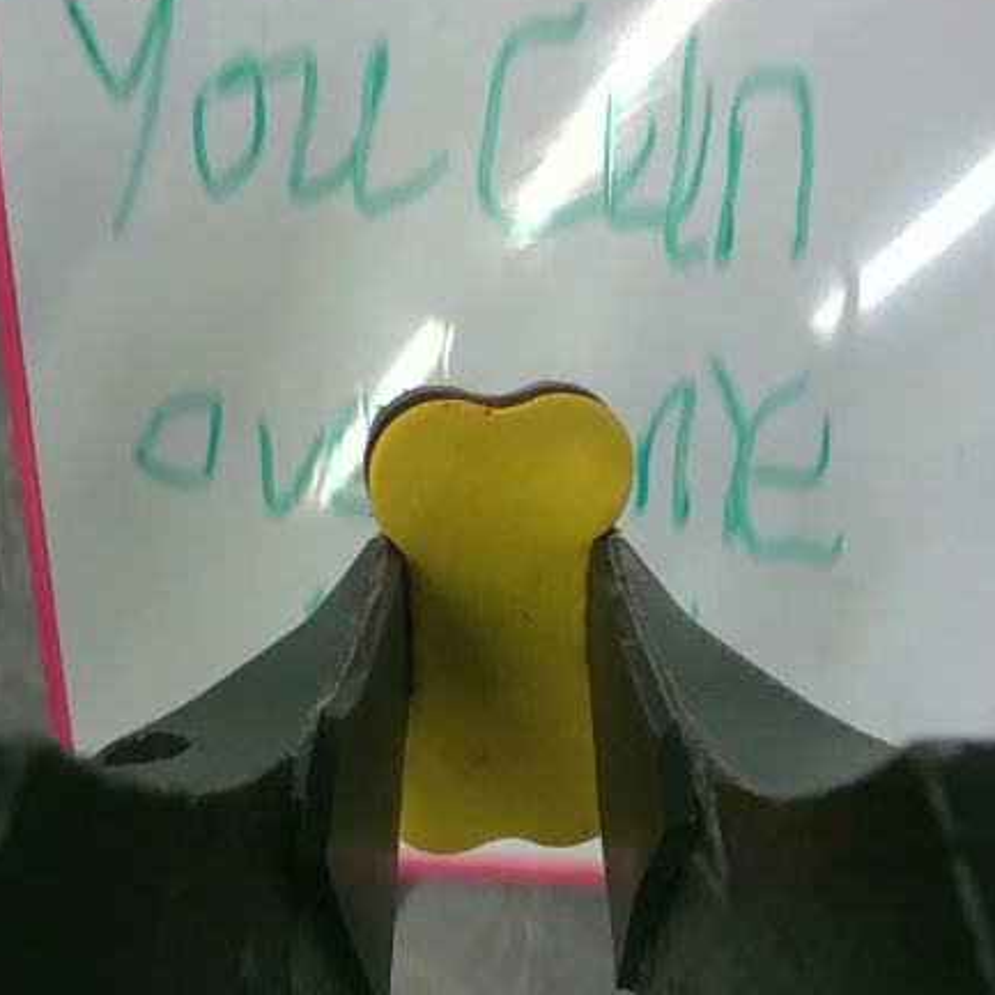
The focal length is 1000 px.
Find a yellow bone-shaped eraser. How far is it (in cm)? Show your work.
Position in the image: (495, 472)
Opposite edges: (496, 398), (512, 836)
Size in pixels = sqrt((512 - 496)**2 + (836 - 398)**2) = 438 px
True size ~ 6.2 cm
Distance = focal length * true size / size in pixels = 1000 * 6.2 / 438 = 14.2 cm
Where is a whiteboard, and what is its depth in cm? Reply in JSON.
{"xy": [860, 173], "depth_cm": 24.5}
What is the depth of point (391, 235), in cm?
26.2
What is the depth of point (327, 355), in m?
0.271
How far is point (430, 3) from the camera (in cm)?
25.0
